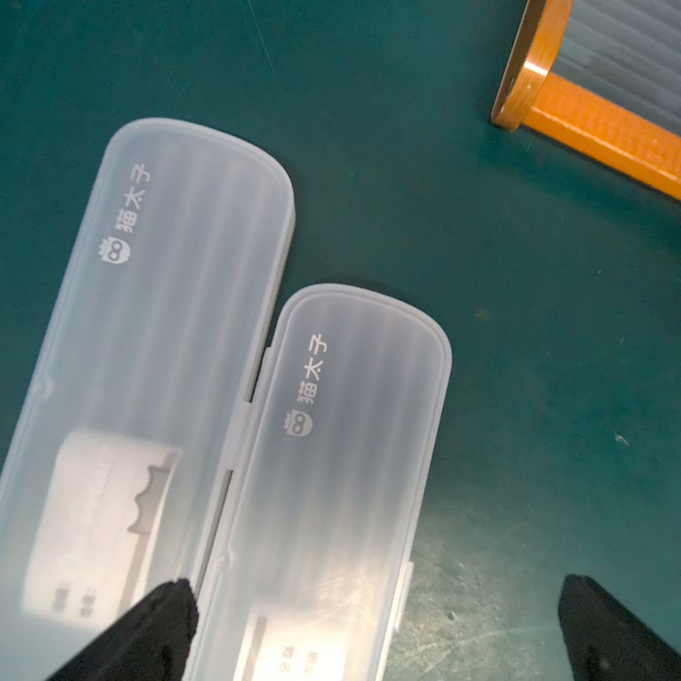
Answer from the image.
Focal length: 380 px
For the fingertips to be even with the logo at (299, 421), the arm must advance 0.063 metres.
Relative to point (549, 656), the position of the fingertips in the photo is higher.
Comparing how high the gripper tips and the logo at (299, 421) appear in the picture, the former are lower.
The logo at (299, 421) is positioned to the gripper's left.
